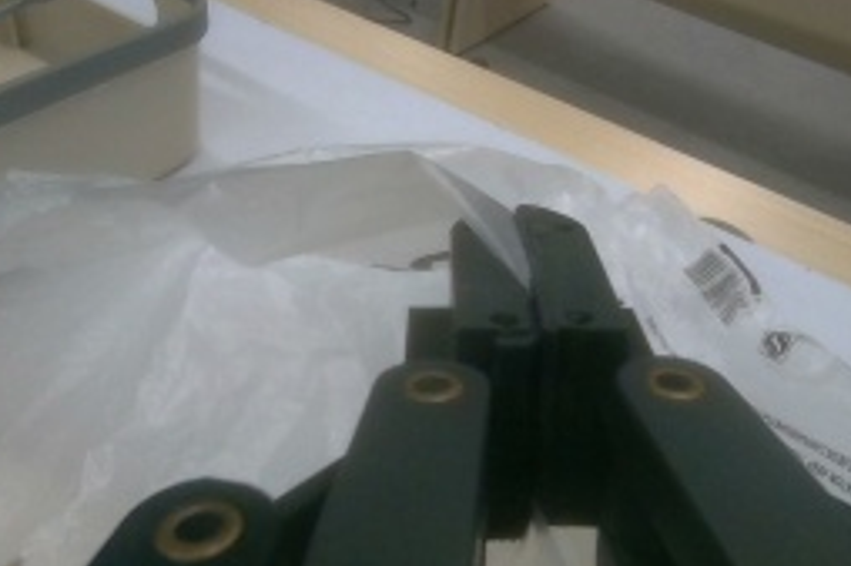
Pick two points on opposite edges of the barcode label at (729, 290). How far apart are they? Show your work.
True size ≈ 3.4 cm
Edges: (702, 254), (747, 313)
Apparent size = sqrt((747 - 702)^2 + (313 - 254)^2) = 74 px
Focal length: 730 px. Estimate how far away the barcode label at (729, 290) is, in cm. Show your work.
Depth = focal length * true size / apparent size = 730 * 3.4 / 74 = 33.5 cm
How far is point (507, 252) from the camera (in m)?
0.105
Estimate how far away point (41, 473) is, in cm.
24.3
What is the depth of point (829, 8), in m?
1.447
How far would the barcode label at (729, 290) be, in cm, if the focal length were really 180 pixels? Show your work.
Depth = focal length * true size / apparent size = 180 * 3.4 / 74 = 8.3 cm
